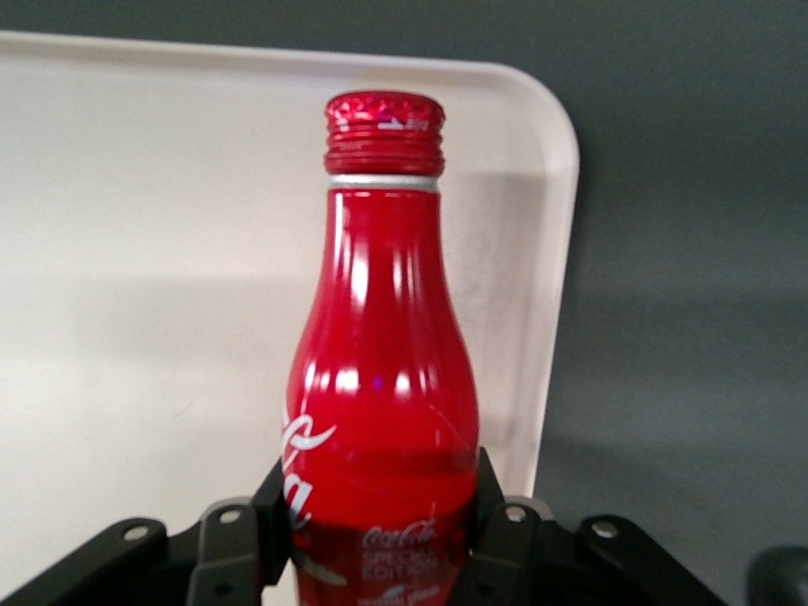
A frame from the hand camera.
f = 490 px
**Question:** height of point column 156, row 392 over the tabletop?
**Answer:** Point column 156, row 392 is 0.0 cm above the tabletop.

